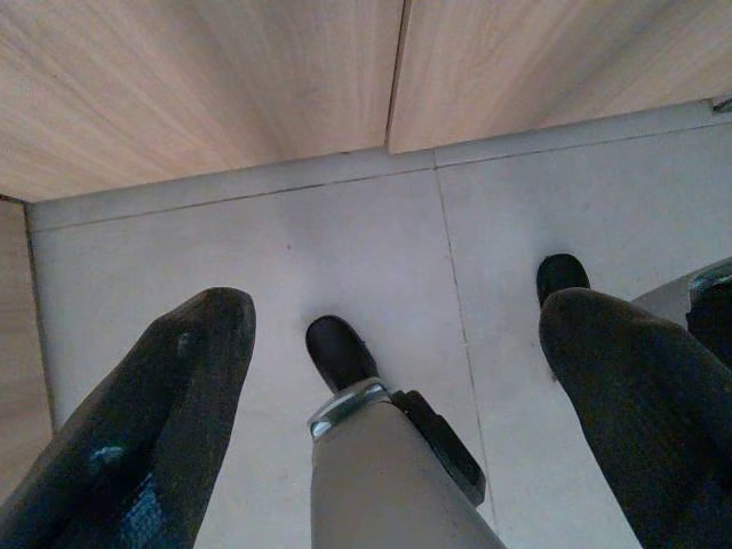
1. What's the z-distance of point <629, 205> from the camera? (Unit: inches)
26.1 in.
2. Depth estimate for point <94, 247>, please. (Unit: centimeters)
64.0 cm.
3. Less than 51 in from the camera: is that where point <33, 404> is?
Yes.
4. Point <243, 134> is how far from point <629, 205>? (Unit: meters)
0.536 m.
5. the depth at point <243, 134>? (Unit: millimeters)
498 mm.
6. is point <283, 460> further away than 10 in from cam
Yes.
